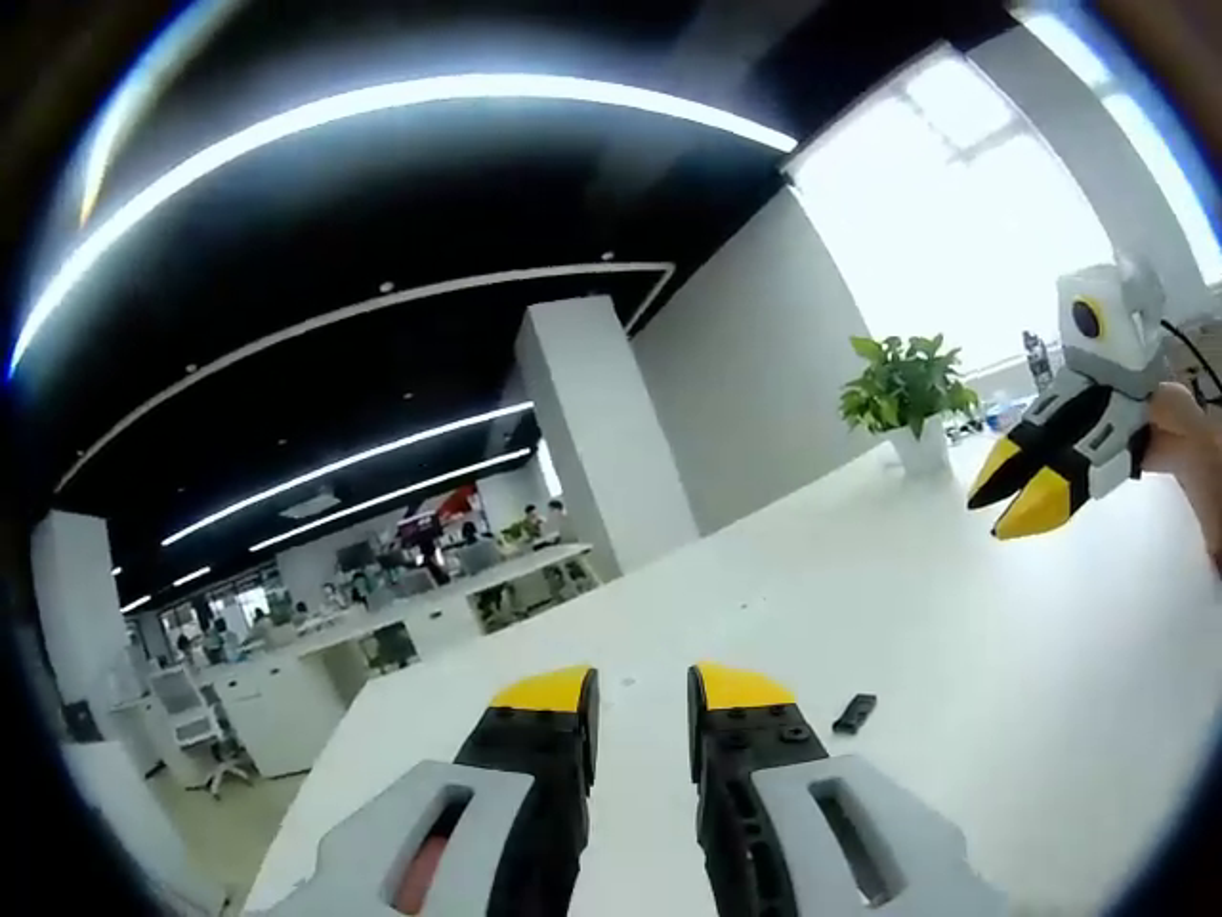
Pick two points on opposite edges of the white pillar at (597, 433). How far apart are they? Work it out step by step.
Actual span ≈ 105.4 cm
Edge pixels: (548, 450), (656, 413)
Span in pixels = √((656 − 548)² + (450 − 413)²) = 114 px
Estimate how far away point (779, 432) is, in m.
3.007
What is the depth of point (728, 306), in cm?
309.5
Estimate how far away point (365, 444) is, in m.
4.284
